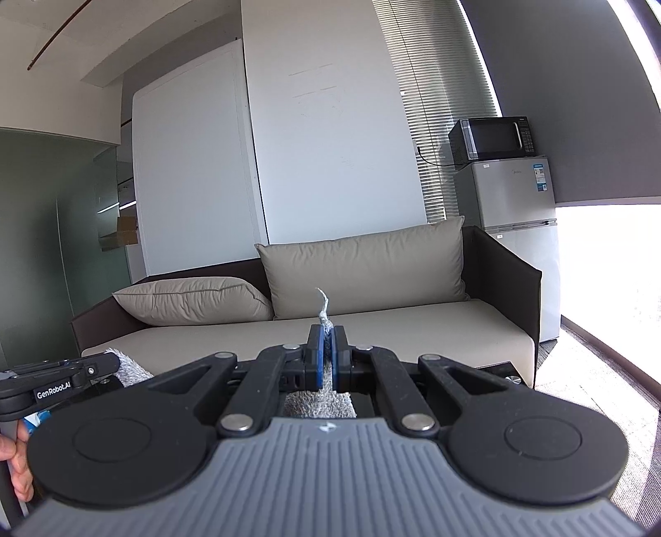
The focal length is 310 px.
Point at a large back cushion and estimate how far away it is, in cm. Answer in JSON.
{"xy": [407, 267], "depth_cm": 127.1}
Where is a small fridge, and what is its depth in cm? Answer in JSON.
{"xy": [506, 196], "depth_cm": 121.6}
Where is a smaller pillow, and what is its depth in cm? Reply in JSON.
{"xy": [214, 299], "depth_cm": 142.6}
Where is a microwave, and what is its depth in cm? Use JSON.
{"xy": [478, 139], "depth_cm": 131.2}
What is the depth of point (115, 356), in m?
0.238
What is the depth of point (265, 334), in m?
1.252
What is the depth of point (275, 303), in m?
1.514
